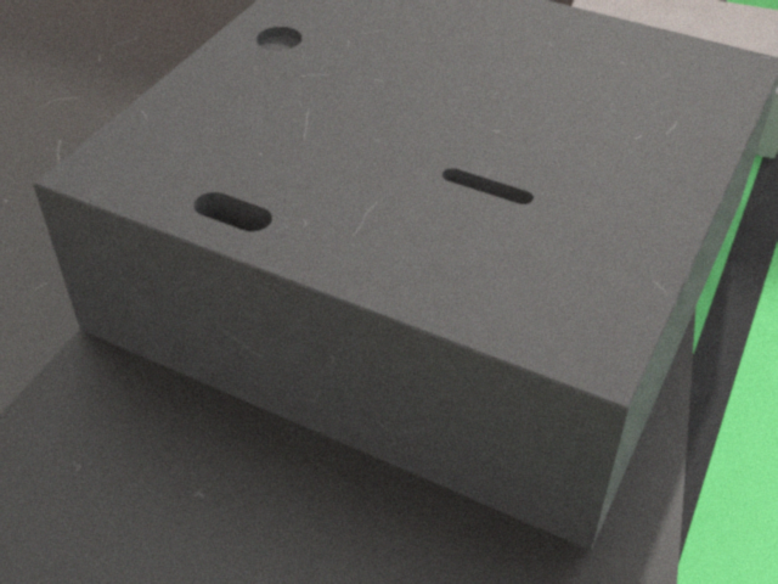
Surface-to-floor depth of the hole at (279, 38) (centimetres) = 0.4
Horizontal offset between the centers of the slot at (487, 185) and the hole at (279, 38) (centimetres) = 10.6
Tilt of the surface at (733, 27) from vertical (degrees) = 90
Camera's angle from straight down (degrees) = 45
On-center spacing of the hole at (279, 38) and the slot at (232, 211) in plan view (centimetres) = 9.3
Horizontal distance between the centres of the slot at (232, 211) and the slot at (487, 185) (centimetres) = 7.4
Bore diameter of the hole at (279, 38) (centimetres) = 1.6
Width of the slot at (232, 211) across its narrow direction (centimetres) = 1.1
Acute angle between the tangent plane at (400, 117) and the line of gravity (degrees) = 90
